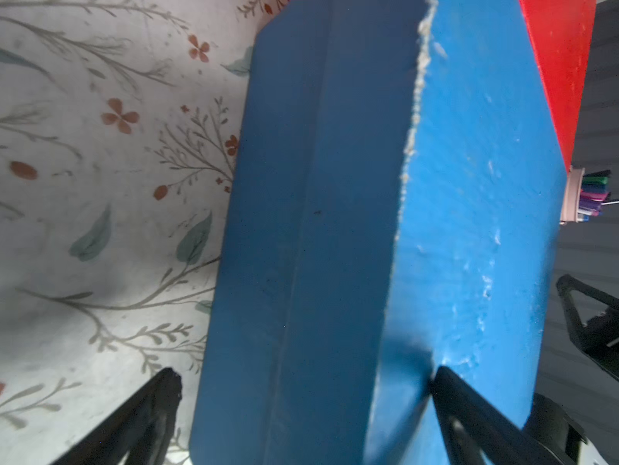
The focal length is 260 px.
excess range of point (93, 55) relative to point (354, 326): 3.5 cm
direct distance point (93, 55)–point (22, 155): 5.0 cm
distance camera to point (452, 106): 8.0 cm
